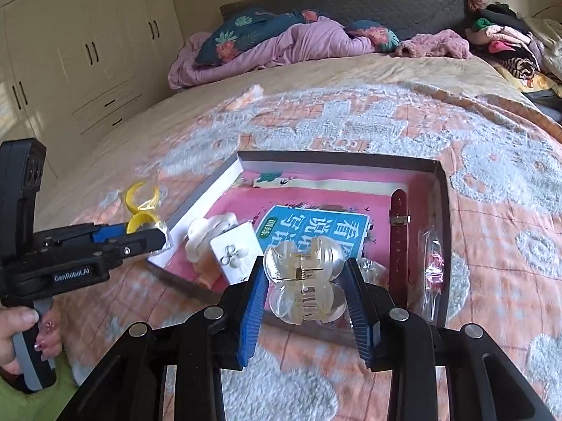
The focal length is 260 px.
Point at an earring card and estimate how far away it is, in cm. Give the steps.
Pixel: (235, 250)
Endpoints: (218, 263), (259, 244)
Apparent size = sqrt((259 - 218)**2 + (263 - 244)**2) = 45 px
True size ~ 3.9 cm
Depth = focal length * true size / apparent size = 260 * 3.9 / 45 = 22.5 cm
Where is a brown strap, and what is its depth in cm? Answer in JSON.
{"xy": [398, 244], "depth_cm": 17.9}
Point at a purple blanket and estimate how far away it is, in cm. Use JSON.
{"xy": [287, 39], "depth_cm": 128.4}
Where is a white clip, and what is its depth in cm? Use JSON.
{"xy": [207, 232], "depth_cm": 27.4}
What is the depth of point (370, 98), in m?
0.609
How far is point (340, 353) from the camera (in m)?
0.178
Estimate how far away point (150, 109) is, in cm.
125.3
